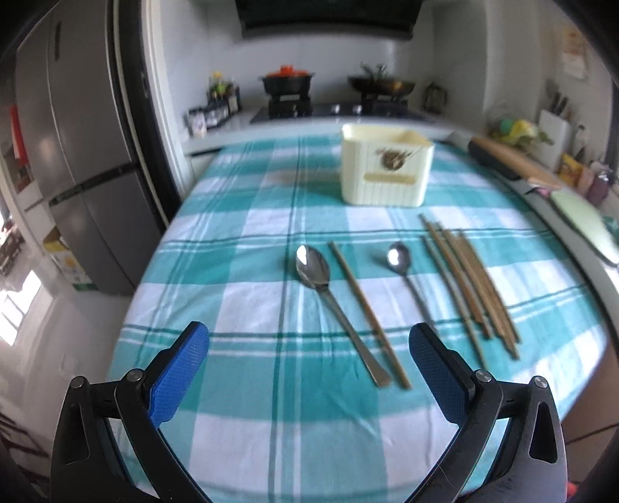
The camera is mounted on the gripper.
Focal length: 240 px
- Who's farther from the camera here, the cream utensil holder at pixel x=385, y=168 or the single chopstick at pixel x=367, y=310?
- That's the cream utensil holder.
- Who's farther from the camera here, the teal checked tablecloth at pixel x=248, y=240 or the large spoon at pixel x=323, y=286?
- That's the teal checked tablecloth.
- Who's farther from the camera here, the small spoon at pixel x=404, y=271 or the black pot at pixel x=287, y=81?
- That's the black pot.
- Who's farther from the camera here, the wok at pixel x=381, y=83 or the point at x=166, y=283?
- That's the wok at pixel x=381, y=83.
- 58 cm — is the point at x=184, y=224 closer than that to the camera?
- Yep
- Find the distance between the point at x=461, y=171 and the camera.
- Looks like 55.1 cm.
